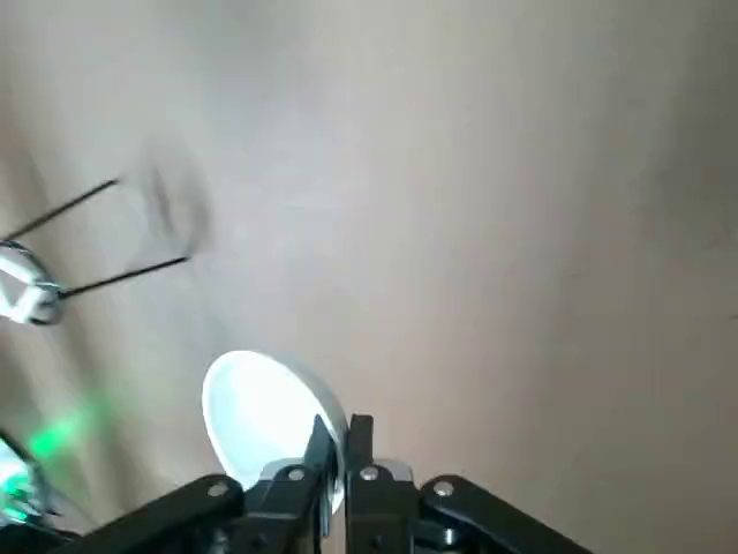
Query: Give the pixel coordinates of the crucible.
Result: (258, 417)
